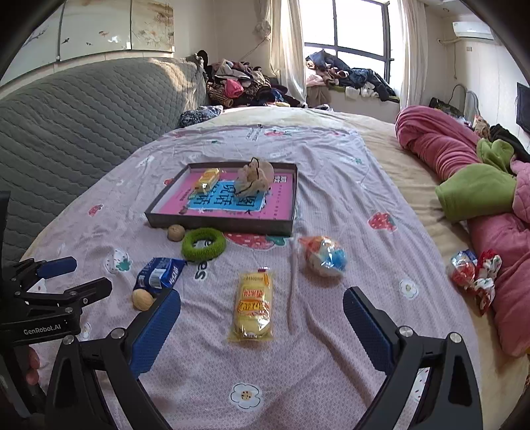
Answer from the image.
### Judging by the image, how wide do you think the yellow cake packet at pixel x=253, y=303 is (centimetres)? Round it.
4 cm

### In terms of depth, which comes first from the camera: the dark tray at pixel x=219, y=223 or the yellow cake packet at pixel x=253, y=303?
The yellow cake packet

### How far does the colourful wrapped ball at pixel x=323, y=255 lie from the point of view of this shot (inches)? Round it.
10 in

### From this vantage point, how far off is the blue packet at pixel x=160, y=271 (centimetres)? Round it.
26 cm

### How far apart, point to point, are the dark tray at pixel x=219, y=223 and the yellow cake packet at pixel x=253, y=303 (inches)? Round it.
7 in

